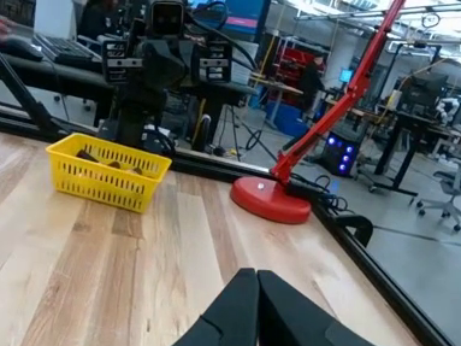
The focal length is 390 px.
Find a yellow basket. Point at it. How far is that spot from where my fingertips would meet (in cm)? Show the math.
Where the fingertips would meet: pixel (257, 285), depth ≈ 10.9 cm
Yellow basket: pixel (89, 180), depth ≈ 52.0 cm
Forward = object depth − fingertip depth = 52.0 − 10.9 = 41.1 cm
Right of the fingertips ≈ -18.4 cm
Down from the fingertips ≈ -7.0 cm
Distance = √(forward² + right² + down²) = √(41.1² + (-18.4)² + (-7.0)²) = 45.6 cm
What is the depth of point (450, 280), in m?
2.907
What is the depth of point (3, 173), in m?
0.534
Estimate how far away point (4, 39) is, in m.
1.018
